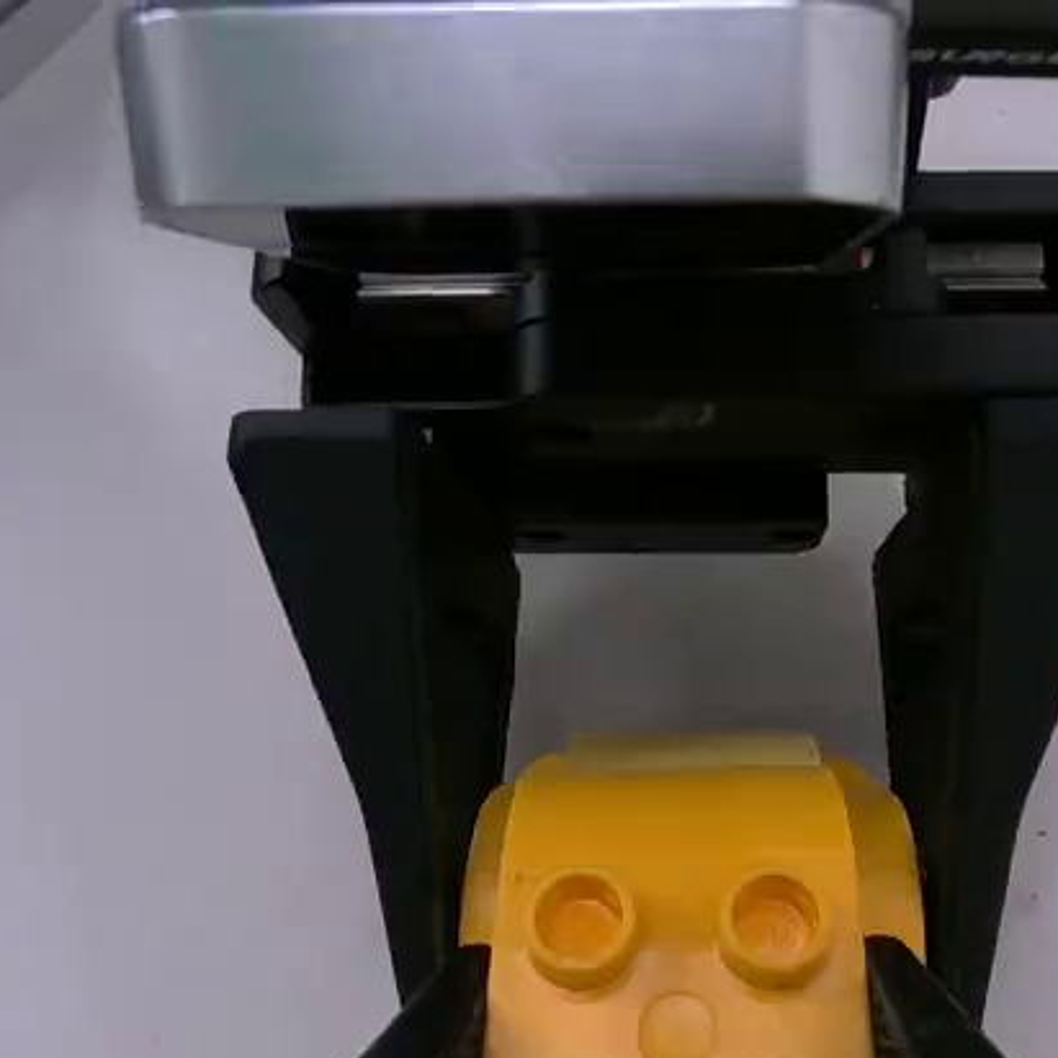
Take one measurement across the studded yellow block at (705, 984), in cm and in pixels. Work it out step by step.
Actual size ~ 3.2 cm
Endpoints: (490, 986), (864, 984)
Apparent size = sqrt((864 - 490)**2 + (986 - 984)**2) = 374 px
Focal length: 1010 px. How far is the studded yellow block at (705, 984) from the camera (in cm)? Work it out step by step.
Distance from the camera = focal length * actual size / apparent size = 1010 * 3.2 / 374 = 8.6 cm
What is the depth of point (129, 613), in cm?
18.6
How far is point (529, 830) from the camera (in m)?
0.095
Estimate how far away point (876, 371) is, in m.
0.103
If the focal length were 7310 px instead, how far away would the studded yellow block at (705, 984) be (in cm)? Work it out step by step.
Distance from the camera = focal length * actual size / apparent size = 7310 * 3.2 / 374 = 62.5 cm
